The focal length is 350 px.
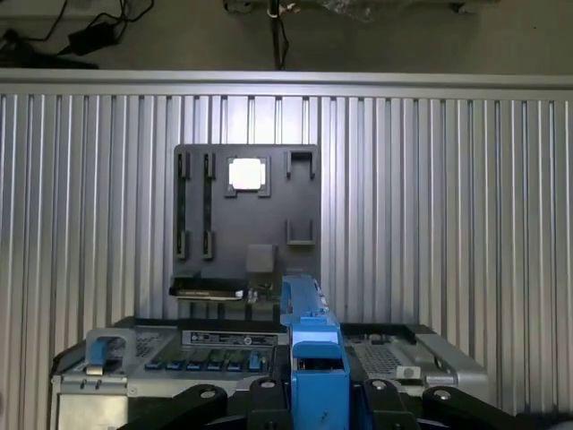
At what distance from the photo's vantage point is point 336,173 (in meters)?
0.504

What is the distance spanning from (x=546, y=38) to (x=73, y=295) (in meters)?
1.817

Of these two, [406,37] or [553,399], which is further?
[406,37]

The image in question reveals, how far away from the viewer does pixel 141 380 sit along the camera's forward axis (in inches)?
12.89

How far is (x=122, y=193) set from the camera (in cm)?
50.2

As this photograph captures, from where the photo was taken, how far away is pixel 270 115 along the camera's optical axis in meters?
0.507

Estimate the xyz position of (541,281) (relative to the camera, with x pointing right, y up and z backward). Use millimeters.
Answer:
(369, -90, -503)

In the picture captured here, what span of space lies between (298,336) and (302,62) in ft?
4.646

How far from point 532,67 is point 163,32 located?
1.466 meters

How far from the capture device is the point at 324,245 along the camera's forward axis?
1.644 feet

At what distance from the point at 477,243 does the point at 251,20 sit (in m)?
1.268

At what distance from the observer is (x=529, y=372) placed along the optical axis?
0.500 metres

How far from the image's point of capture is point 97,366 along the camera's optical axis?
0.335 metres

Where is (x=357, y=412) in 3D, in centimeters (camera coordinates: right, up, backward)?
(2.1, -5.8, -10.4)

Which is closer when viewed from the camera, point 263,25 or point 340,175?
point 340,175

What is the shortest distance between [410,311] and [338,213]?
172mm

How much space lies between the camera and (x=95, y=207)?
0.502 meters

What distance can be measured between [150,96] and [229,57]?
38.36 inches

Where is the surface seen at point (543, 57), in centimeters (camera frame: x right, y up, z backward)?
(102.4, 64.3, -138.8)

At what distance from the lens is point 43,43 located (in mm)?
1360
